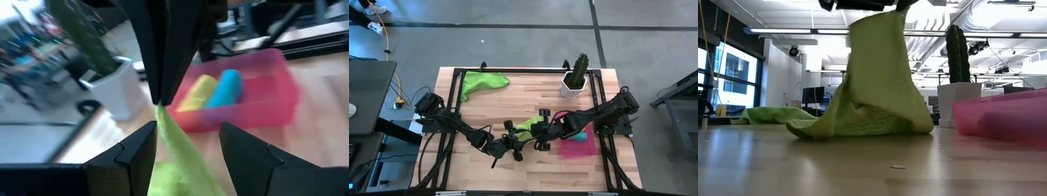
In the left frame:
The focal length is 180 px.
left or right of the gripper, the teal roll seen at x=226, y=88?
right
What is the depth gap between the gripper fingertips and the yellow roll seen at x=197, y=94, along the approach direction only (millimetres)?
287 millimetres
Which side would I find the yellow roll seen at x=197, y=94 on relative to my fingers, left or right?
right
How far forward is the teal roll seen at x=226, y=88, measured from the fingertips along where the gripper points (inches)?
10.8 inches
